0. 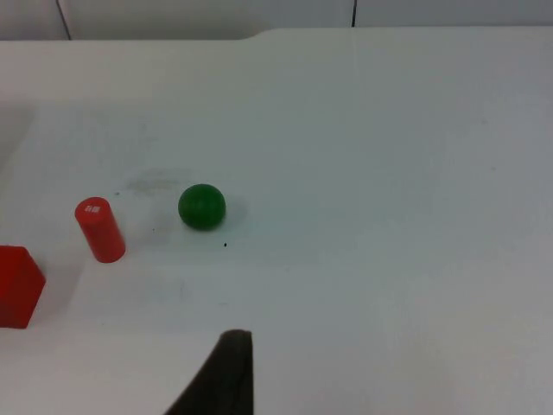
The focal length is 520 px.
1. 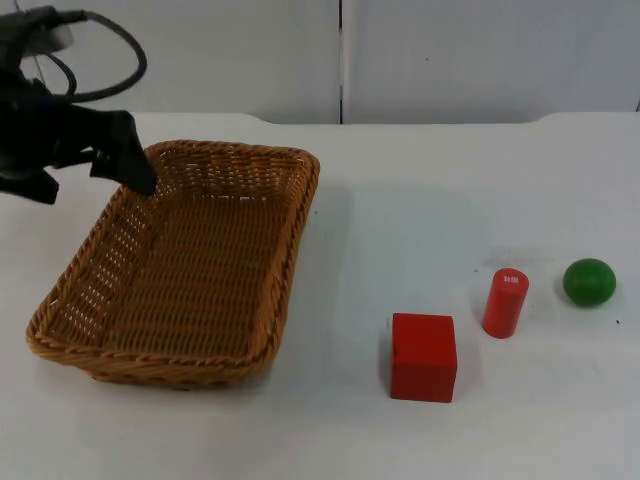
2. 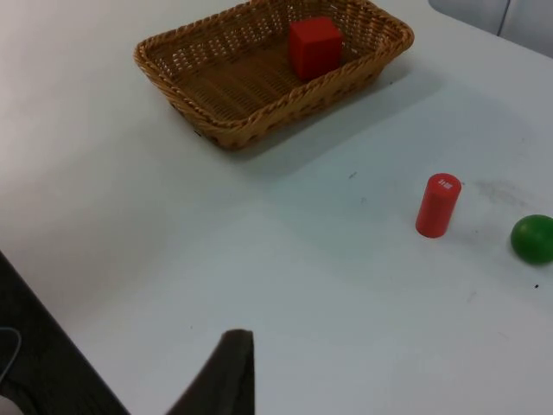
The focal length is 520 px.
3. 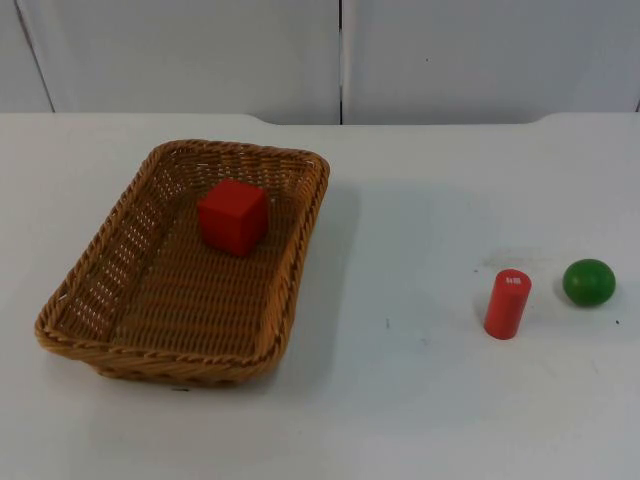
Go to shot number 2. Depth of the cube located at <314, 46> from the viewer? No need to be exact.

About 60 cm

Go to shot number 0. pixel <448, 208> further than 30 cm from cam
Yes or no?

Yes

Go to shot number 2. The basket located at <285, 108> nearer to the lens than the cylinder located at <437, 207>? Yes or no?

No

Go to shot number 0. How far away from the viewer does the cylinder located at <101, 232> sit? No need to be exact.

About 44 cm

